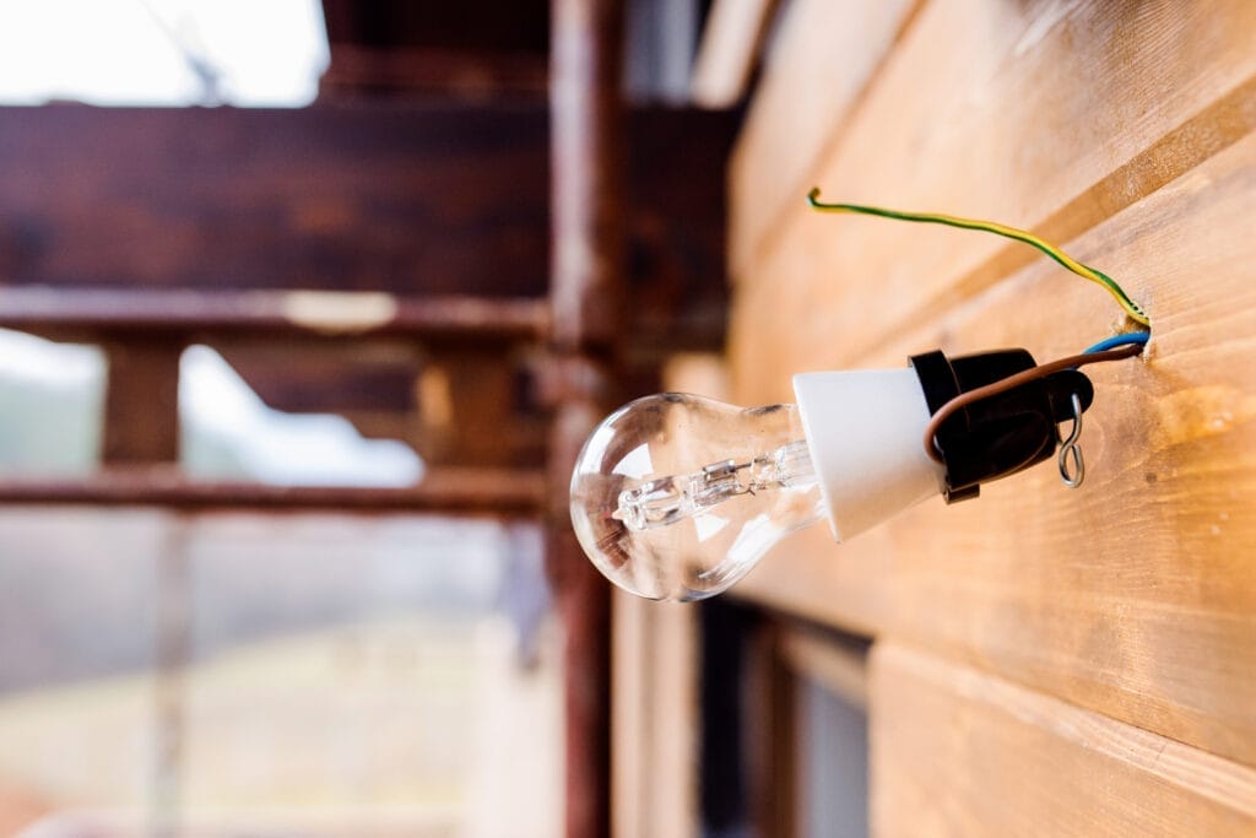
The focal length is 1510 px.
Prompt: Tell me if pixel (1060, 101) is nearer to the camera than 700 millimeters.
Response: yes

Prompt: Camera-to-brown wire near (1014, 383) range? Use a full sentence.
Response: The z-distance from the camera to the brown wire near (1014, 383) is 401 millimeters.

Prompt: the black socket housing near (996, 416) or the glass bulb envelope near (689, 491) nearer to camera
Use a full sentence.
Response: The black socket housing near (996, 416) and the glass bulb envelope near (689, 491) differ in depth, and the closer of them is the black socket housing.

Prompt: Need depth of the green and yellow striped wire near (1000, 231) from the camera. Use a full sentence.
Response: Looking through the camera, the green and yellow striped wire near (1000, 231) is about 435 millimeters away.

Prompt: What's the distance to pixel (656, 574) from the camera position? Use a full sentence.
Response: Looking through the camera, pixel (656, 574) is about 489 millimeters away.

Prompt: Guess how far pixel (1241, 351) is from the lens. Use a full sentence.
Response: The estimated depth of pixel (1241, 351) from the camera is 375 millimeters.

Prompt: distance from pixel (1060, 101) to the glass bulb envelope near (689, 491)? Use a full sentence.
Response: The actual distance between pixel (1060, 101) and the glass bulb envelope near (689, 491) is close to 175 millimeters.

